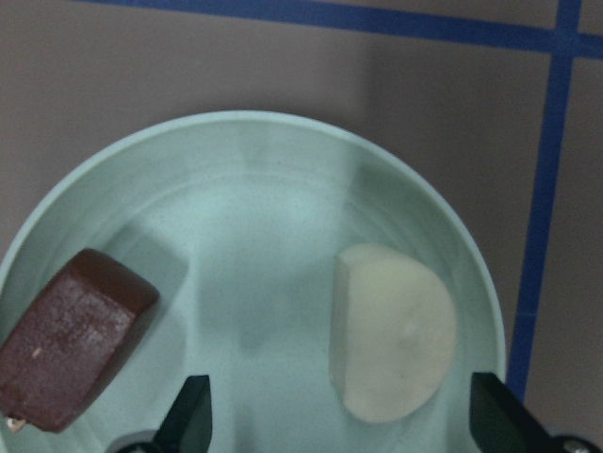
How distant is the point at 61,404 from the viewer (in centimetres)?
14.6

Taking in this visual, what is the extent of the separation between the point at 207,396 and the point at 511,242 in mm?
141

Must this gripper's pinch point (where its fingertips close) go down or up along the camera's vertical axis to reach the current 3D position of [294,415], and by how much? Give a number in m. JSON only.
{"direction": "down", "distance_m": 0.025}

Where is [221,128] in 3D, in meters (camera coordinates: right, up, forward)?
(-0.030, 0.035, 0.158)

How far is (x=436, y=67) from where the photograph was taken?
0.181 metres

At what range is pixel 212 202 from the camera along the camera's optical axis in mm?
178

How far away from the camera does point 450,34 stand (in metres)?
0.180

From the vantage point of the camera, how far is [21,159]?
0.177 metres

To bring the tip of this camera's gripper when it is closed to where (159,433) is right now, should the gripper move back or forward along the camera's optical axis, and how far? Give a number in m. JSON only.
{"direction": "back", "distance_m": 0.049}

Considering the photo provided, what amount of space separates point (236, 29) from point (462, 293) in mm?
140

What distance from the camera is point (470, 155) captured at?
186 millimetres

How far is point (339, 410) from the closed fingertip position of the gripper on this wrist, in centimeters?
4.0

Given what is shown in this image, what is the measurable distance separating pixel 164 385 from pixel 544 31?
0.721 ft

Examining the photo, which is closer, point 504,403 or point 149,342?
point 504,403

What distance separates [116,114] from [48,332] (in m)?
0.088

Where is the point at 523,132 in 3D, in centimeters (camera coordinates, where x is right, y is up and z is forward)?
(9.3, 4.0, 18.6)

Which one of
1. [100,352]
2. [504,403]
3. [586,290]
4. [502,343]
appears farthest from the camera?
[586,290]

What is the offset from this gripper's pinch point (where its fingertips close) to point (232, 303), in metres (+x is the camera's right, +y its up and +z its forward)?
(-0.043, 0.026, 0.024)

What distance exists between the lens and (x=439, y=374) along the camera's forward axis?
0.519 feet

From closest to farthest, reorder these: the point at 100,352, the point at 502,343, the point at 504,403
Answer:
1. the point at 504,403
2. the point at 100,352
3. the point at 502,343

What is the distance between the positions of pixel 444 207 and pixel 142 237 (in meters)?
0.120

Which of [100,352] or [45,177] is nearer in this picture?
[100,352]

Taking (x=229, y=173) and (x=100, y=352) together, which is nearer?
(x=100, y=352)

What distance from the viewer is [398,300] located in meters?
0.155

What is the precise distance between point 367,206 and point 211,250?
6.7cm

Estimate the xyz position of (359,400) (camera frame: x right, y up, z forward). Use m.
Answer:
(0.019, -0.063, 0.158)

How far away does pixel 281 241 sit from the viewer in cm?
18.3
